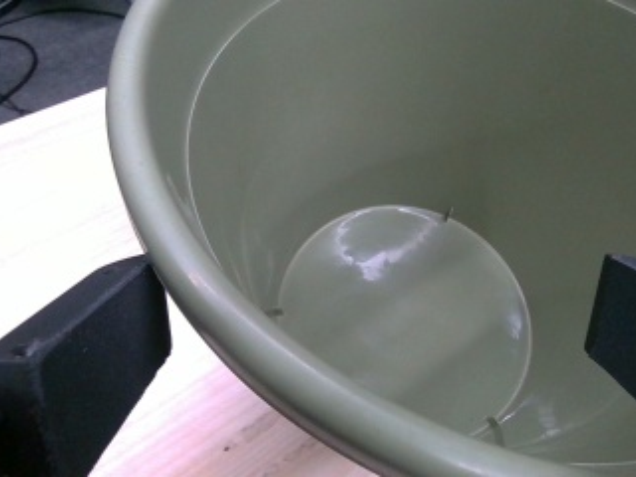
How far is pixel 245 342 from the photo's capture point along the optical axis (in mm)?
68

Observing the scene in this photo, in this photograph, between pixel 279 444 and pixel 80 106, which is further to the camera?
pixel 80 106

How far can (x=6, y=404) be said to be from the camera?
0.054 meters

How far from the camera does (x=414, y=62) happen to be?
178 millimetres

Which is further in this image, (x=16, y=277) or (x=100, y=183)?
(x=100, y=183)

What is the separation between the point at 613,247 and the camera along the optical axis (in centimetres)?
17.2

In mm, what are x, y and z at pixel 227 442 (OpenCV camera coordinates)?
(-51, 114, 244)

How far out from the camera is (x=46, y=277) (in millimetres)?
300

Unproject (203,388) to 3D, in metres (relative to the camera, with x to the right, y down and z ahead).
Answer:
(-0.067, 0.089, 0.259)

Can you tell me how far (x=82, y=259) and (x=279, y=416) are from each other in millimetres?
175

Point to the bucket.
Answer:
(476, 150)

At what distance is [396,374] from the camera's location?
18.2cm

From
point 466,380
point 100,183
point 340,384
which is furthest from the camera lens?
point 100,183

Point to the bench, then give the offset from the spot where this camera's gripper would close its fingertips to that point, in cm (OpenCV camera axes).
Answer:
(18, 219), offset (-23.1, -2.1, 20.9)

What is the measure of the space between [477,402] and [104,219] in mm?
278

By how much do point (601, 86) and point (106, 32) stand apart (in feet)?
5.663

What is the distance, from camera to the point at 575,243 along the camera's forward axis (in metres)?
0.182

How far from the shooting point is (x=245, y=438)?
24.5 centimetres
